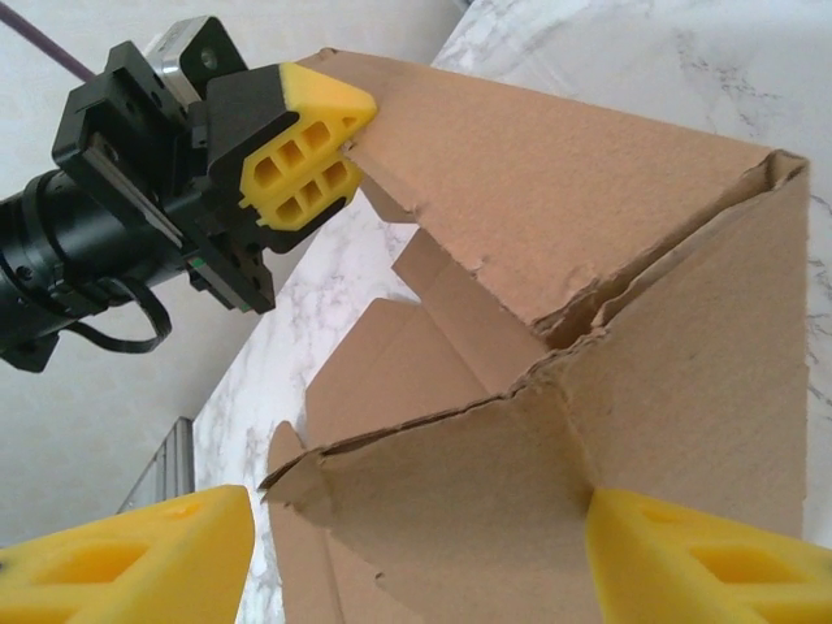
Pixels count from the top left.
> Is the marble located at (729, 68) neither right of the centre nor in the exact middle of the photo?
no
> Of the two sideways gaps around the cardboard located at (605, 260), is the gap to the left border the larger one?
yes
